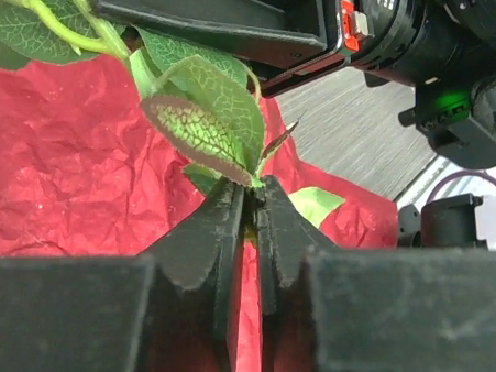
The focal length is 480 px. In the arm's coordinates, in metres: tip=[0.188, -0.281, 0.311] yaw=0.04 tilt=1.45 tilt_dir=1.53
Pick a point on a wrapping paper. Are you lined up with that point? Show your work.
Wrapping paper: pixel (17, 163)
Where the gripper would land if it went straight down: (49, 320)
Error right in the image ~ -0.050 m
Error up in the image ~ 0.114 m
Image right, in the arm's axes = (cos(yaw), sin(yaw)) = (cos(0.04), sin(0.04)) = (0.999, 0.040)
Image up, in the arm's axes = (-sin(yaw), cos(yaw)) = (-0.040, 0.999)
Move = error right * image right + error up * image up = -0.050 * (0.999, 0.040) + 0.114 * (-0.040, 0.999) = (-0.055, 0.112) m
New position = tip + move = (0.188, -0.281) + (-0.055, 0.112) = (0.133, -0.169) m
Length of the move = sqrt((-0.055)**2 + 0.112**2) = 0.125 m
Lined up (within 0.02 m)? 0.125 >= 0.02, so no
